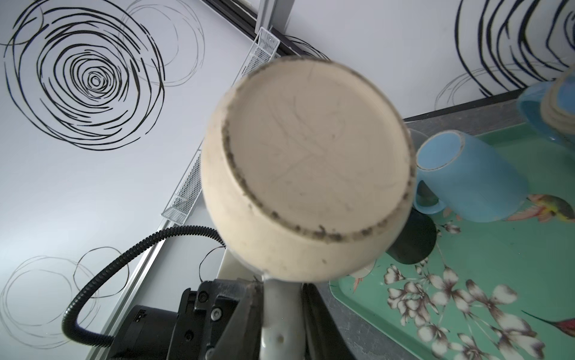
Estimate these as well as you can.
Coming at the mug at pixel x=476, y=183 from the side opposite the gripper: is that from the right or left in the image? right
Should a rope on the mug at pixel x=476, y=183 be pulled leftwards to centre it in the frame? yes
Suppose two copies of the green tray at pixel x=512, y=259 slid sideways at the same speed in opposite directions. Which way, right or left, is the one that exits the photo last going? left
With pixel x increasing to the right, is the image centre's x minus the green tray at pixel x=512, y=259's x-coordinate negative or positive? negative
